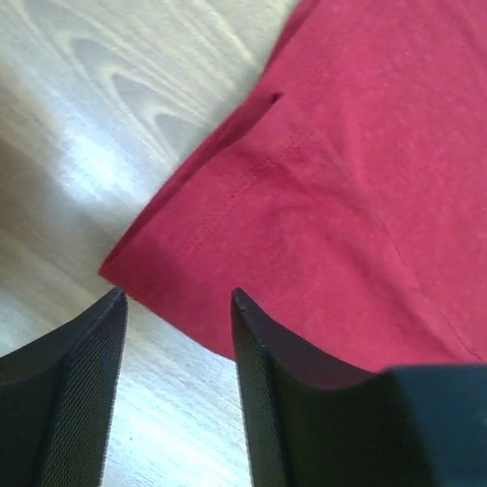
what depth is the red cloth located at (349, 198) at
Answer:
Approximately 22.6 cm.
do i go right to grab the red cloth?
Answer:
Yep.
